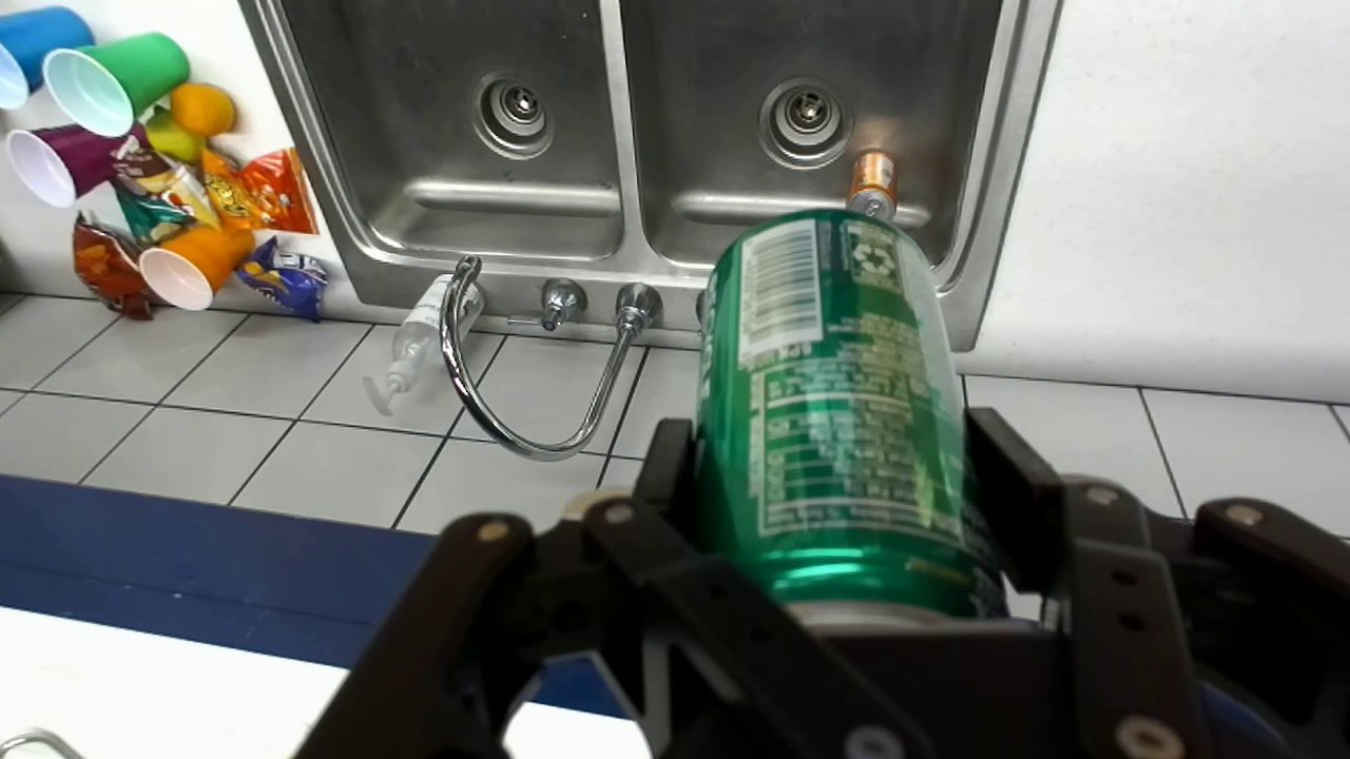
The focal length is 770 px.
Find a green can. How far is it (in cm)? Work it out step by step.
Location: (839, 411)
Endpoints: (697, 428), (961, 408)
Span in pixels = √((961 - 697)² + (428 - 408)²) = 265 px
Real span ≈ 5.1 cm
Depth = focal length · real span / span in pixels = 770 · 5.1 / 265 = 14.8 cm
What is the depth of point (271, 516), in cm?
38.4
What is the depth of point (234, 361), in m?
1.038
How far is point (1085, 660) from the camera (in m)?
0.081
